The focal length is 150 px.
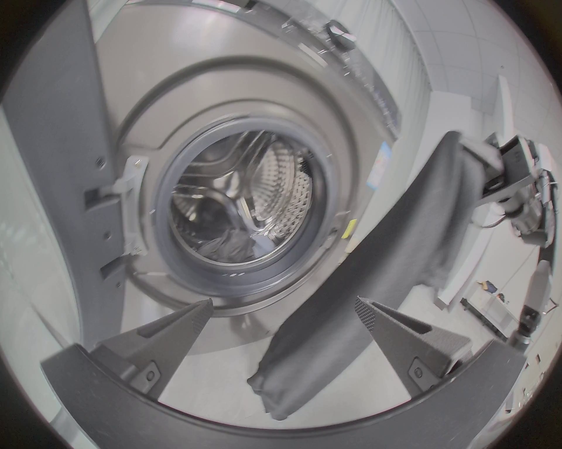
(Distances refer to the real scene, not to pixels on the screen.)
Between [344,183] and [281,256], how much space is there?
230 millimetres

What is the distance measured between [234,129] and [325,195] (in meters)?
0.208

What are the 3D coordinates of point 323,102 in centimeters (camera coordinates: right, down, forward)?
(6.6, -18.7, 19.0)

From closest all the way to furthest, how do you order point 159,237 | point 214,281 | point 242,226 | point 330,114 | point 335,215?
point 159,237 < point 330,114 < point 214,281 < point 335,215 < point 242,226

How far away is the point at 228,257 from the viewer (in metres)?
0.387

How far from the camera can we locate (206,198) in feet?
1.517

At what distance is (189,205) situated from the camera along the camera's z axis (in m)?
0.447

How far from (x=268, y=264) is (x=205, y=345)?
0.301 m

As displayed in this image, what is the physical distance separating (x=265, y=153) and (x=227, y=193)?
0.183 m

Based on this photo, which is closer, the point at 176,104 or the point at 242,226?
the point at 176,104

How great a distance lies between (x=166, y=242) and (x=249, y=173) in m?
0.359

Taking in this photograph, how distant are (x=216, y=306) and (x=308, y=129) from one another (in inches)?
14.86

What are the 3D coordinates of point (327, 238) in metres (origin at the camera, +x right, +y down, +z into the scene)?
(0.114, 0.037, 0.359)

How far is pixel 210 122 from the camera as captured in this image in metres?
0.142

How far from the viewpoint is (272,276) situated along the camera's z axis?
33.3cm

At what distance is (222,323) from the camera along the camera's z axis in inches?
12.28

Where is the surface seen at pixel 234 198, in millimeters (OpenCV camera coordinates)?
(-154, -84, 490)

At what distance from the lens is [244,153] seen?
0.439m

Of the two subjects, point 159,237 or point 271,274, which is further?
point 271,274

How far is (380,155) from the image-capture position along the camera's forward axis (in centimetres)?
30.4

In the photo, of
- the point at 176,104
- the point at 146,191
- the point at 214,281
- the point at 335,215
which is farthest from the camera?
the point at 335,215

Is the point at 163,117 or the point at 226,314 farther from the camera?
the point at 226,314

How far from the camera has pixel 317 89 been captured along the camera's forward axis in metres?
0.172
